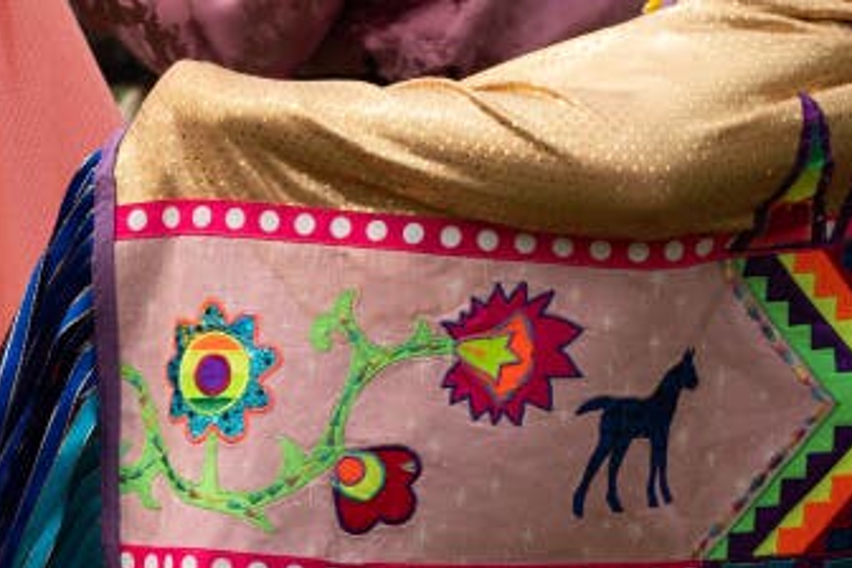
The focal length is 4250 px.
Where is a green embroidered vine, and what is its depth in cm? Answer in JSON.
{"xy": [292, 452], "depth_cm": 225.4}
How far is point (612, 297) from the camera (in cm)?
227.3
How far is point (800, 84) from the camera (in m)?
2.257
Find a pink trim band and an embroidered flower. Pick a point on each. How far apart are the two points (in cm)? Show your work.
Pink trim band: pixel (404, 232), depth ≈ 224.9 cm
Embroidered flower: pixel (508, 353), depth ≈ 226.8 cm
Offset across the image ≈ 8.5 cm
Depth offset = 226.8 - 224.9 = 1.9 cm
Straight-line distance = sqrt(offset across the image^2 + depth offset^2) = sqrt(8.5^2 + 1.9^2) = 8.7 cm
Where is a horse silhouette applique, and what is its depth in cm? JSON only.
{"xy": [632, 429], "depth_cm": 229.2}
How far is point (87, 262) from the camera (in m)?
2.267
